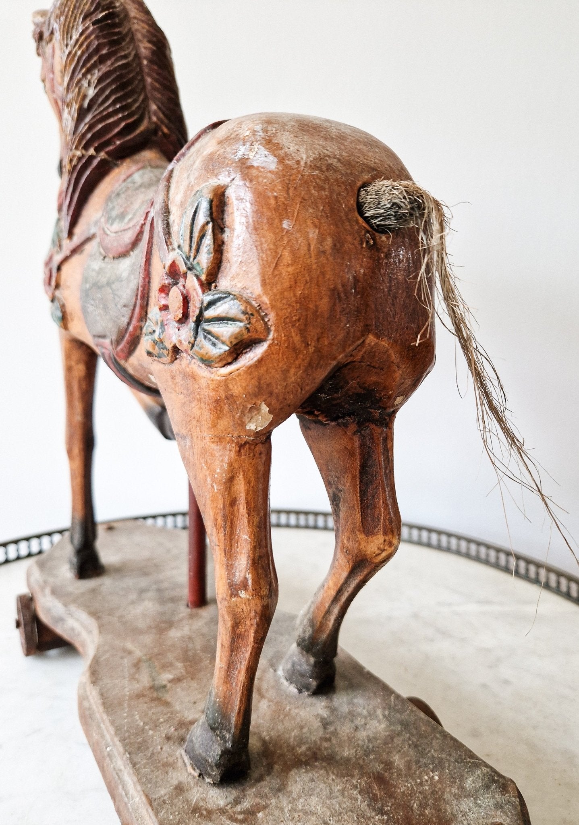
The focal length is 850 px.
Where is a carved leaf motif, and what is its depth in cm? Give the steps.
Location: (203, 233)
Edges: (201, 280), (206, 185)
Size in the image = sqrt((206 - 201)^2 + (280 - 185)^2) = 95 px
Real size: about 4.3 cm
Distance from the camera = focal length * real size / size in the image = 850 * 4.3 / 95 = 38.5 cm
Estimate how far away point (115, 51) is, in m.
0.516
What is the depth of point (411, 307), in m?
0.407
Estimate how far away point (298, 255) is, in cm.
37.5
